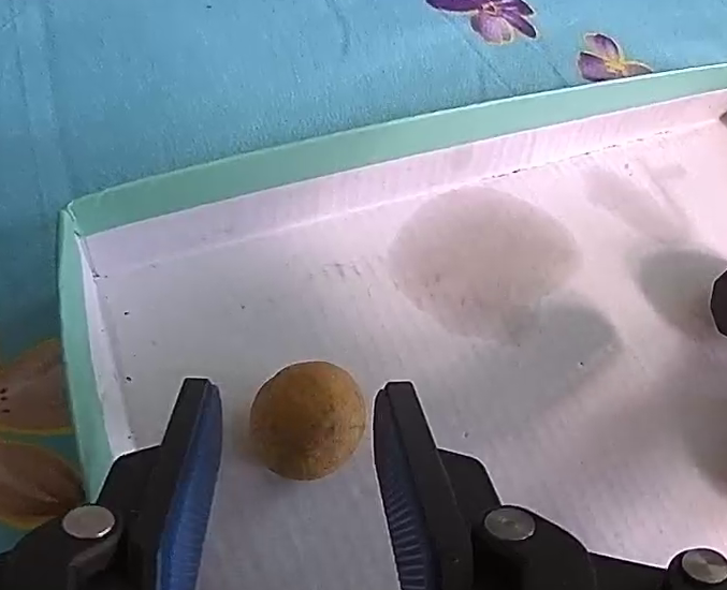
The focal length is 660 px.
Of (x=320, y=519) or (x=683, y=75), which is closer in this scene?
(x=320, y=519)

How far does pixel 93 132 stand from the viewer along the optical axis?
0.640ft

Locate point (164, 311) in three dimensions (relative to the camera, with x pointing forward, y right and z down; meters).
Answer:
(0.166, -0.051, 0.005)

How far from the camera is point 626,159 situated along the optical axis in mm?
223

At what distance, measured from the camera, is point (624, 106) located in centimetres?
21.0

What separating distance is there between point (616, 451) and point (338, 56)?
6.40 inches

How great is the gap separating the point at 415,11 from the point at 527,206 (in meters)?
0.104

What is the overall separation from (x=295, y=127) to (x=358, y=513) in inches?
4.83

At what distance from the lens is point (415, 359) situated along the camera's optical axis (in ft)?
0.559

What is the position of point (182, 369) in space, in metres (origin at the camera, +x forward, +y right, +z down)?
(0.159, -0.045, 0.019)

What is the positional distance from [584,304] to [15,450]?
0.526 feet

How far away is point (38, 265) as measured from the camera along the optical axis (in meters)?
0.171

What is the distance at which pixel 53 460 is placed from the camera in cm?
14.5

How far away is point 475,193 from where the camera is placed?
0.202 meters

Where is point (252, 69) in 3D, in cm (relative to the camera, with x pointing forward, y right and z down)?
(21.8, -3.8, -7.9)

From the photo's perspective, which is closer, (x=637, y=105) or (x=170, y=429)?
(x=170, y=429)

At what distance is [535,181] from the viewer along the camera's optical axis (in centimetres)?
21.0

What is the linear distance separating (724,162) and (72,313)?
238 mm

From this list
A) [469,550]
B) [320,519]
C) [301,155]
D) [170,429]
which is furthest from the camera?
[301,155]

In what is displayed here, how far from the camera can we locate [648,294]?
19.4cm

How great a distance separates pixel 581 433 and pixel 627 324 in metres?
0.040

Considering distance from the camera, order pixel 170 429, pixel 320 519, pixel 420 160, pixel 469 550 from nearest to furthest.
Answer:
pixel 469 550 → pixel 170 429 → pixel 320 519 → pixel 420 160
